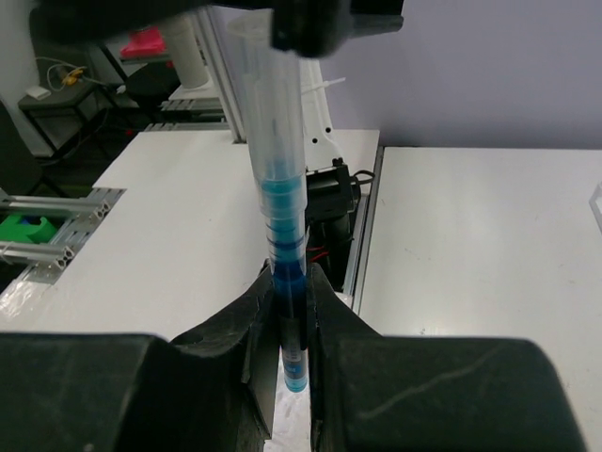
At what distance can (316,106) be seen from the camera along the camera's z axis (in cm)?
45.2

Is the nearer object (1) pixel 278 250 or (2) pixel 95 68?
(1) pixel 278 250

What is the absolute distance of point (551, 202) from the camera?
0.58 meters

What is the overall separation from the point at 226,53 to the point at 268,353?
71.1cm

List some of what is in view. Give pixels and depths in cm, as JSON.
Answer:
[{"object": "pale blue tube", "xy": [282, 226], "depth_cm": 9.6}]

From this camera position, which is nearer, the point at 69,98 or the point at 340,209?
the point at 340,209

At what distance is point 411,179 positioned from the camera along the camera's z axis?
664 millimetres

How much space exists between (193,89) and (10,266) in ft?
2.06

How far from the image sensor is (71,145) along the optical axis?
250.5 centimetres

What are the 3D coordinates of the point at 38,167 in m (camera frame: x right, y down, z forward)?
(-1.218, -0.252, 1.640)

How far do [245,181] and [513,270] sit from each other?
1.598 feet

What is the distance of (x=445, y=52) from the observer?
0.62 m

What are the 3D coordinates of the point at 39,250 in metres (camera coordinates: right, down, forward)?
(-0.483, 0.049, 0.655)

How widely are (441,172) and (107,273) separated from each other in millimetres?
606

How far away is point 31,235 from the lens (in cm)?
70.0

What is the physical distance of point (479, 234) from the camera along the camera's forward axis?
0.56 meters

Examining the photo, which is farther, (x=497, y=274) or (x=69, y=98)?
(x=69, y=98)

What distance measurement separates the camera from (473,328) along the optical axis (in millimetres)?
461
